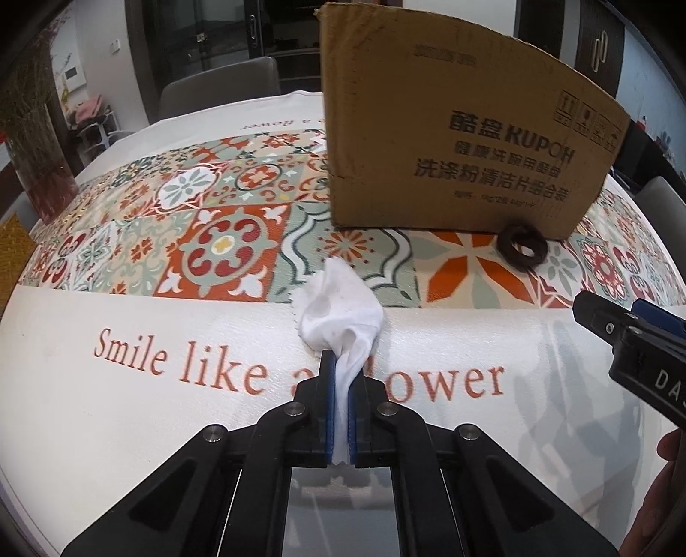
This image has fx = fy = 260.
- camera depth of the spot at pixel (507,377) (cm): 12
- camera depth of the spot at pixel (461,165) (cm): 14
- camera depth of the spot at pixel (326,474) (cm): 10
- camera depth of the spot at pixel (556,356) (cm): 13
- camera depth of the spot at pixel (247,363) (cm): 13
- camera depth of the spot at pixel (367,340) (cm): 12
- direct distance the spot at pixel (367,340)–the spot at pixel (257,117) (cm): 47
